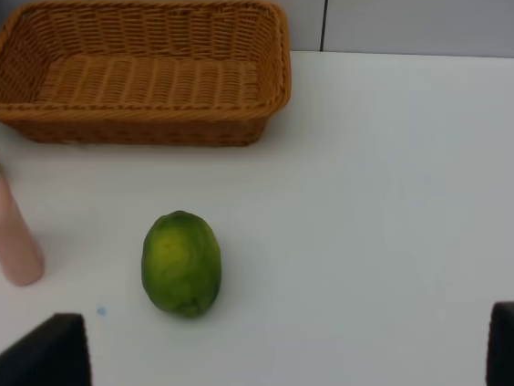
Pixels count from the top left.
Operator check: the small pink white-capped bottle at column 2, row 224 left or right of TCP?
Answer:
Left
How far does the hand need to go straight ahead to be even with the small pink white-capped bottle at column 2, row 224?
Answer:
0.25 m
